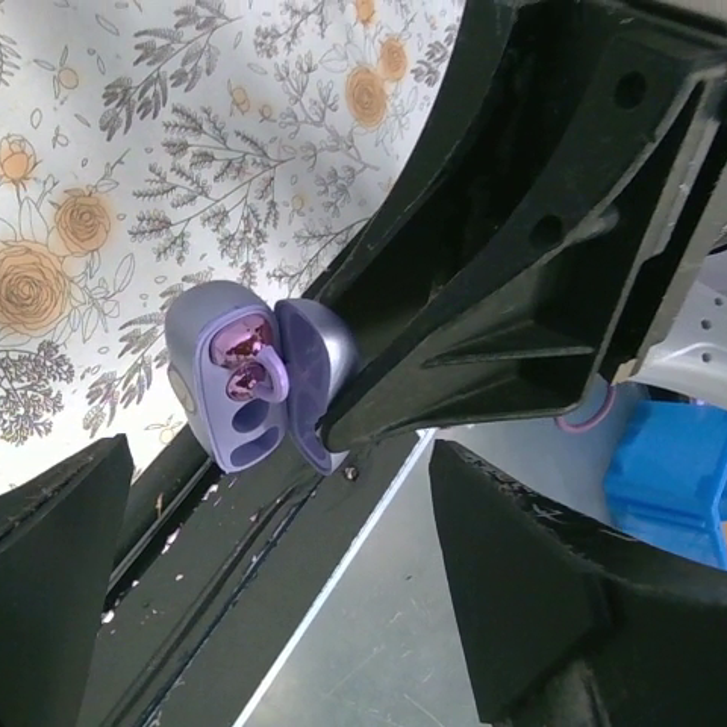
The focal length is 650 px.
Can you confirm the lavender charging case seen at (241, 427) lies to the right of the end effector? No.
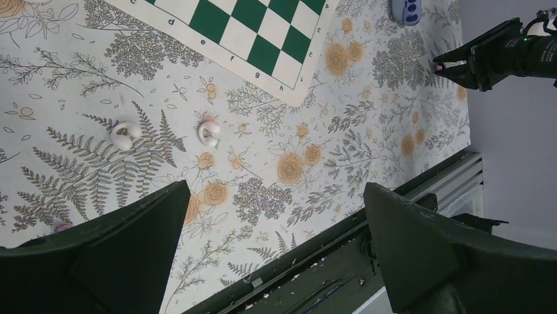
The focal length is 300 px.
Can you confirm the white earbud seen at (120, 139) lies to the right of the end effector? No.
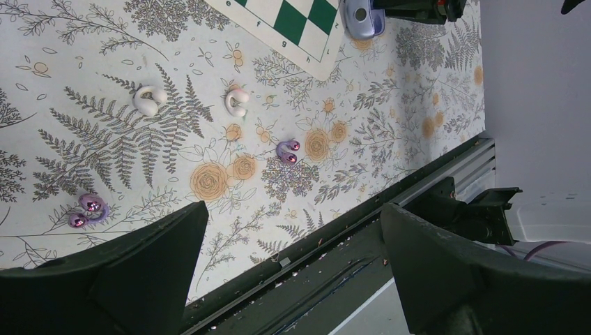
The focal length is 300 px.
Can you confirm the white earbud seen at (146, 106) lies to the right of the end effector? No.
